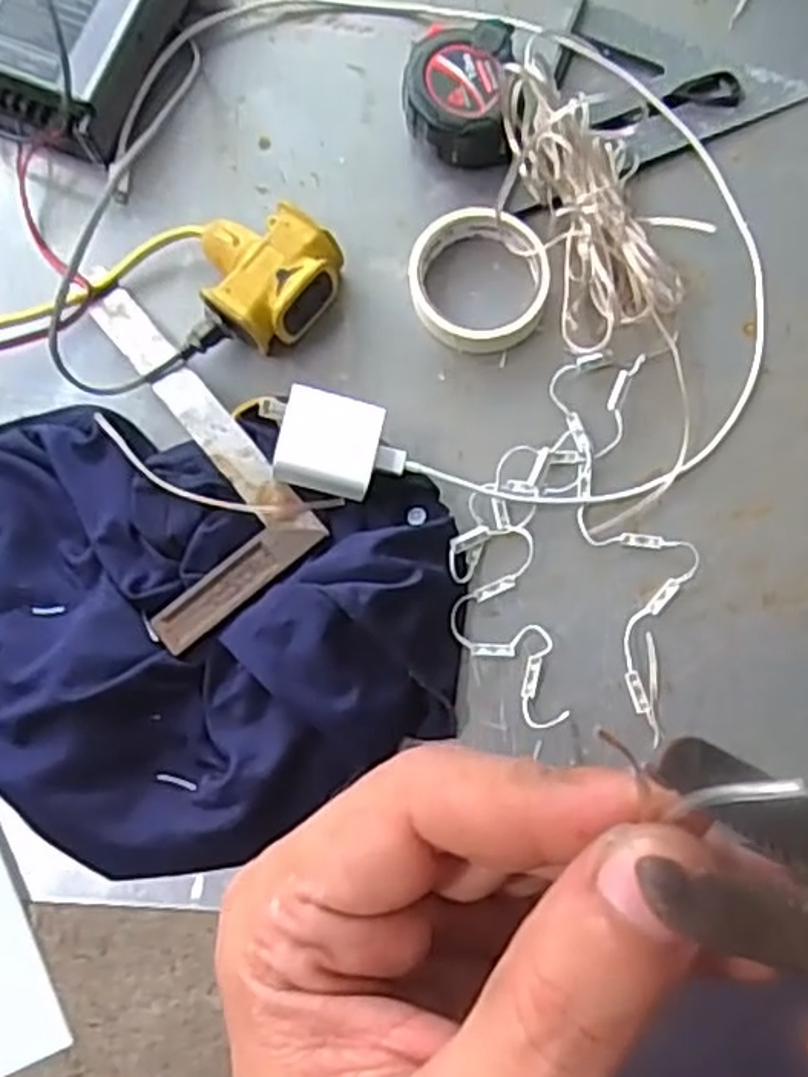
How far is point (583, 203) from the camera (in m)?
0.573
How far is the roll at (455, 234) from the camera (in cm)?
59.8
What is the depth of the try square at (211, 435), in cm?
56.3
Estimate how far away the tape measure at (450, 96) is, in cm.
60.7
